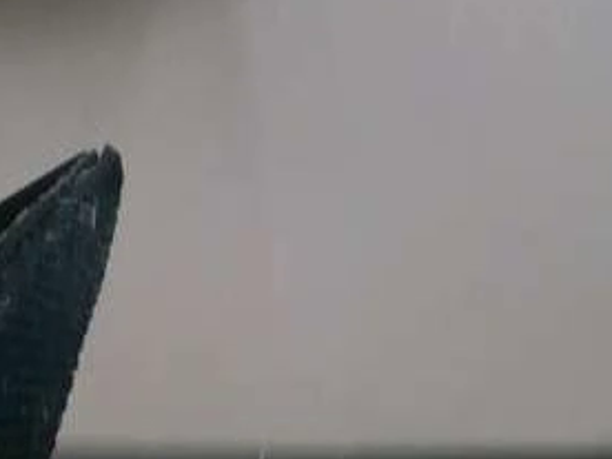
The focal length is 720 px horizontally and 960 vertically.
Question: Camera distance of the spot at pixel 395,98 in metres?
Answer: 0.546

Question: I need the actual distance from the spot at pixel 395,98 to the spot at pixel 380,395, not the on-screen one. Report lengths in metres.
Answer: 0.192

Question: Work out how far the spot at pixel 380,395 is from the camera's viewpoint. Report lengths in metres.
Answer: 0.616

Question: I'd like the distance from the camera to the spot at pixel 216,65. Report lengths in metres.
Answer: 0.549

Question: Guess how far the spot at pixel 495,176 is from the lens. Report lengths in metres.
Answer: 0.561

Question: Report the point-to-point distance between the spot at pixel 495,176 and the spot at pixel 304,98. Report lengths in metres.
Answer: 0.156

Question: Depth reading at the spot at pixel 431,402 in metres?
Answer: 0.616

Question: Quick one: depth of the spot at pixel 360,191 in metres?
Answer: 0.568

